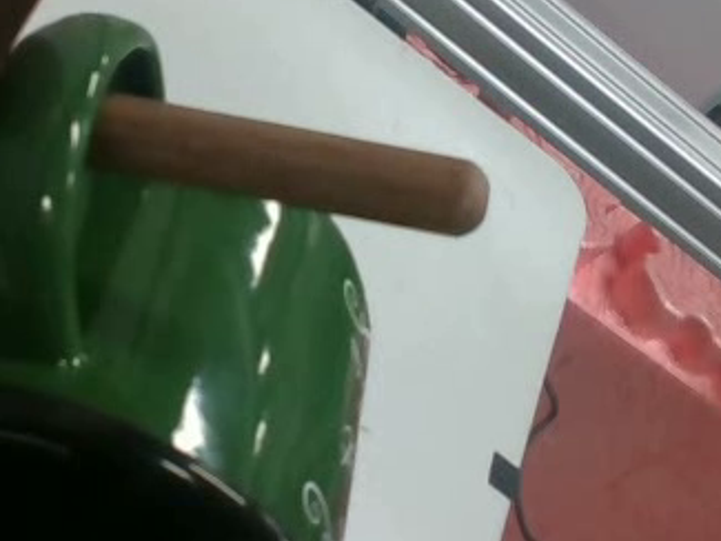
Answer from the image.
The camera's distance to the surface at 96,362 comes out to 15.9 centimetres.
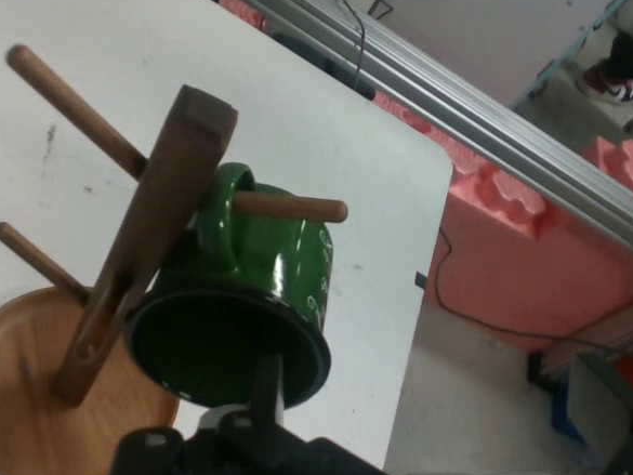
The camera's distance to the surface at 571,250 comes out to 120.9 centimetres.
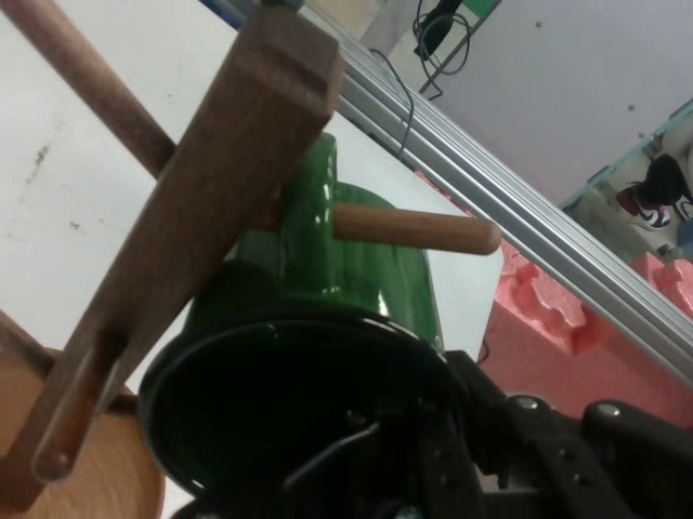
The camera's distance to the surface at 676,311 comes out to 99.0 centimetres.
